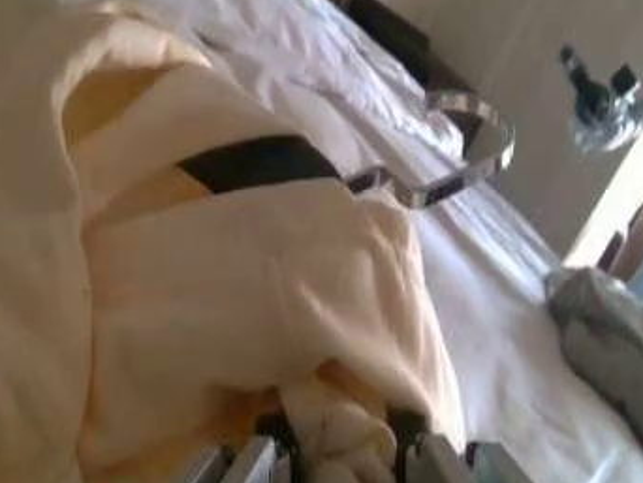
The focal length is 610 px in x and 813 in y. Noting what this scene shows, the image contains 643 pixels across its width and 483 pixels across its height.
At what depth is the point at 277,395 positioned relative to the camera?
0.19 meters

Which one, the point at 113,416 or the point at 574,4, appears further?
the point at 574,4

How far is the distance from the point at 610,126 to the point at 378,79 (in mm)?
473

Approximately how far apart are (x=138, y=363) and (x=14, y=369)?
1.34 inches

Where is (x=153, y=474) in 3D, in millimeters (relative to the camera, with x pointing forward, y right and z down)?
(180, -50, 52)

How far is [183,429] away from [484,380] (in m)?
0.43

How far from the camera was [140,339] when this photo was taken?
18.1 cm

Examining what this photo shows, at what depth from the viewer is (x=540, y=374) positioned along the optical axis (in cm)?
68.8

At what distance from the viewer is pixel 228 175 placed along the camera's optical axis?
9.35 inches

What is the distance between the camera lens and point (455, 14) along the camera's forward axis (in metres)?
3.33

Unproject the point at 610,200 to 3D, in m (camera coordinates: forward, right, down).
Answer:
(3.173, 1.471, -0.160)

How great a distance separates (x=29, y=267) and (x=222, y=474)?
0.08 metres

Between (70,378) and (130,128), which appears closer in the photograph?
(70,378)

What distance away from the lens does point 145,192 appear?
0.23 m

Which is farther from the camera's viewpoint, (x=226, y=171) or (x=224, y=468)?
(x=226, y=171)

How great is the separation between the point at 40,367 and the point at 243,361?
0.190 feet

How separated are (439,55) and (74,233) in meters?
3.34

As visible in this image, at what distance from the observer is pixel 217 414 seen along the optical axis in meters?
0.19

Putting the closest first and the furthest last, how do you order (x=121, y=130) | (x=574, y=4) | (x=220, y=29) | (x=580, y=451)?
(x=121, y=130) → (x=580, y=451) → (x=220, y=29) → (x=574, y=4)

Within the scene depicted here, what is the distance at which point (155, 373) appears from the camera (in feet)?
0.59

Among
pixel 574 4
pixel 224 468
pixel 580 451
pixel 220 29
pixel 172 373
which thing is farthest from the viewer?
pixel 574 4

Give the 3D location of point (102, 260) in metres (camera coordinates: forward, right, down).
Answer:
(0.197, -0.072, 0.005)

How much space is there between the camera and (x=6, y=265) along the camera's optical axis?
177mm
